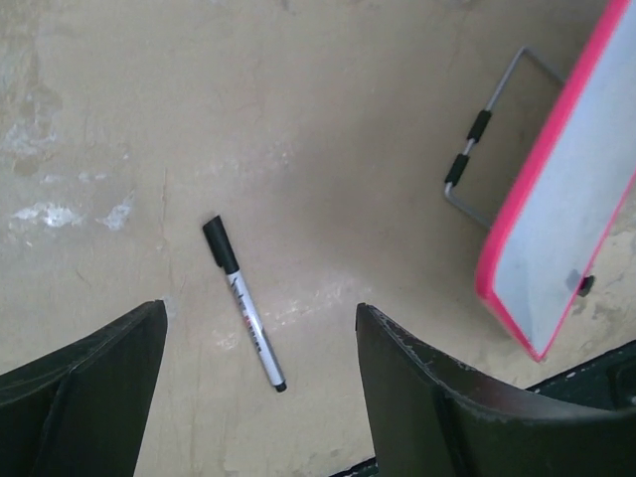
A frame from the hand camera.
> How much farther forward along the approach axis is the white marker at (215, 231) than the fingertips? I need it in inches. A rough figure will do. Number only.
5
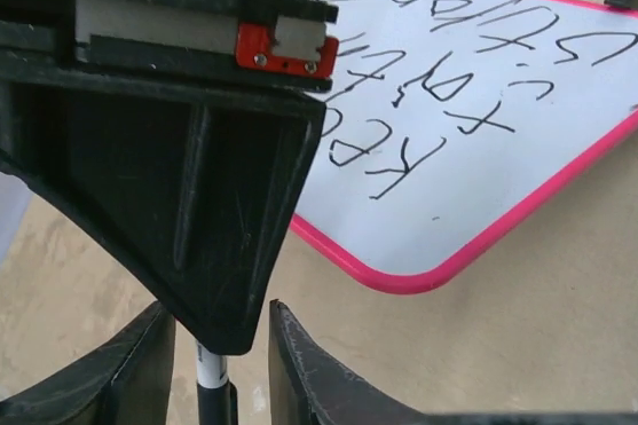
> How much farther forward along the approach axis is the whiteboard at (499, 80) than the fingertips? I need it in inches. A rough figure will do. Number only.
7
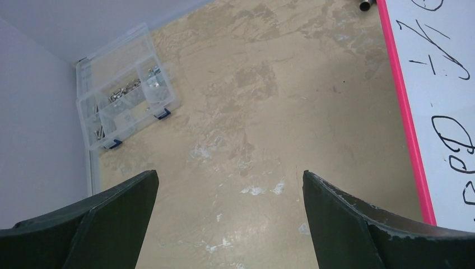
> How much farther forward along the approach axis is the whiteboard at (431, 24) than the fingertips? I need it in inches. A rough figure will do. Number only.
7
